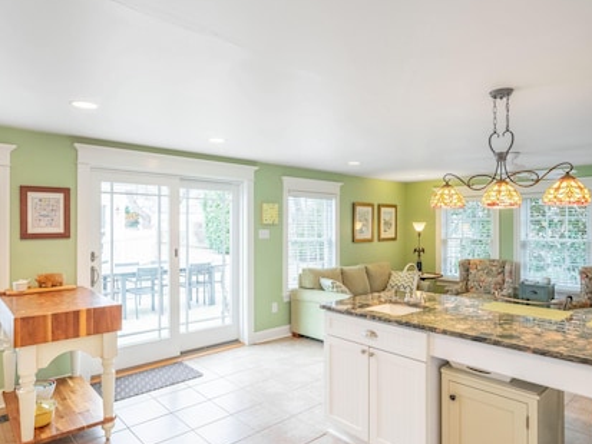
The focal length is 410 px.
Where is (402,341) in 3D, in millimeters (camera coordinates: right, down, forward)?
(612, 690, 2289)

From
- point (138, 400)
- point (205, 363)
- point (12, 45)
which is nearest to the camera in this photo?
point (12, 45)

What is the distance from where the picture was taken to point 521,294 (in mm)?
5208

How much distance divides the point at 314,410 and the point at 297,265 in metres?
2.55

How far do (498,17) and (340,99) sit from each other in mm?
1156

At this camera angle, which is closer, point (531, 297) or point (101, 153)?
point (101, 153)

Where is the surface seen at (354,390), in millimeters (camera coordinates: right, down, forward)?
(380, 1081, 2549)

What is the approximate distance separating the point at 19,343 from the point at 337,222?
4.37 m

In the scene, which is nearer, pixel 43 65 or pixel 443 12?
pixel 443 12

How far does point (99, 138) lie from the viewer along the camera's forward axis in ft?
12.4

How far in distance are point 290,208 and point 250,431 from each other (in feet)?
10.1

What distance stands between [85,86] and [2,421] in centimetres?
254

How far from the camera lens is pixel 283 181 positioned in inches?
208

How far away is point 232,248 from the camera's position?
500 cm

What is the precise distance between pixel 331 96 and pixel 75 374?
325 cm

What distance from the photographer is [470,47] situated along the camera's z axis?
1.85 metres

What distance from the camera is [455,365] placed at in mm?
2211

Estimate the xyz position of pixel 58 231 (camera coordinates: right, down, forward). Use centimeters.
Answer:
(-205, 9, 360)

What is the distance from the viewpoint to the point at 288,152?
442 centimetres

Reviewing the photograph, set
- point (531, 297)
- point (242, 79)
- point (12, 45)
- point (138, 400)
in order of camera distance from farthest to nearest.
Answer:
point (531, 297)
point (138, 400)
point (242, 79)
point (12, 45)

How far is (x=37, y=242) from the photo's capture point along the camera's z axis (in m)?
3.51

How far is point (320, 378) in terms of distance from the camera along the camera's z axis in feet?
12.5

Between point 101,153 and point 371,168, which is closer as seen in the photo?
point 101,153
